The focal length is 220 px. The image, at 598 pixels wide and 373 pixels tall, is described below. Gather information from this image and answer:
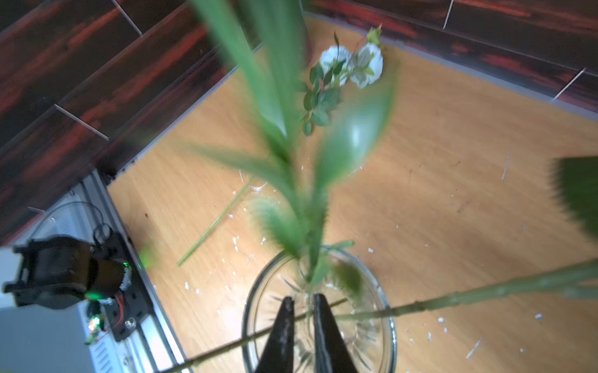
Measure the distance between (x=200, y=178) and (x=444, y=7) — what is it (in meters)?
0.589

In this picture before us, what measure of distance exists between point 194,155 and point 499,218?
0.591 m

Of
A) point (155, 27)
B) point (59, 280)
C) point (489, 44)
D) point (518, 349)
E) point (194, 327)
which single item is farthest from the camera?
point (155, 27)

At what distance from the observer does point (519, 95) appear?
39.6 centimetres

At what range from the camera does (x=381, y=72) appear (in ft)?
1.494

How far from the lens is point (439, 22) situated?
0.437 metres

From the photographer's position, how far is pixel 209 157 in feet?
1.646

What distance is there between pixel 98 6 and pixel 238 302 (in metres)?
0.592

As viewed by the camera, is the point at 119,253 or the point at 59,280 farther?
the point at 119,253

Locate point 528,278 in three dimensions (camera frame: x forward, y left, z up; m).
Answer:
(0.292, -0.304, -0.115)

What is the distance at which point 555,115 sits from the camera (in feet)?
1.204

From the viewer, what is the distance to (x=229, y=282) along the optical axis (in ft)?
1.247

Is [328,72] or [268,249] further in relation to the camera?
[328,72]

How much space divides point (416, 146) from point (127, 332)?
0.593m

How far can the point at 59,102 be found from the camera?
0.458 m

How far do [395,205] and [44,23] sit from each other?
0.695 metres

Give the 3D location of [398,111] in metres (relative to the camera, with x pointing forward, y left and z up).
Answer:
(0.441, -0.201, 0.143)

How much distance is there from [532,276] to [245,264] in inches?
16.32

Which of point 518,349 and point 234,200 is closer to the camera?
point 518,349

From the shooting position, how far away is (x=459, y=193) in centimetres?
35.3

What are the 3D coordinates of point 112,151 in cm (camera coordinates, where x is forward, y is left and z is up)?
(57.6, 49.7, 8.8)

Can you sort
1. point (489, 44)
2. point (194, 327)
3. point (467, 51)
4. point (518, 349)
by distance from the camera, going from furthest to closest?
1. point (467, 51)
2. point (489, 44)
3. point (194, 327)
4. point (518, 349)

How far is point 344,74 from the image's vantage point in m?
0.461
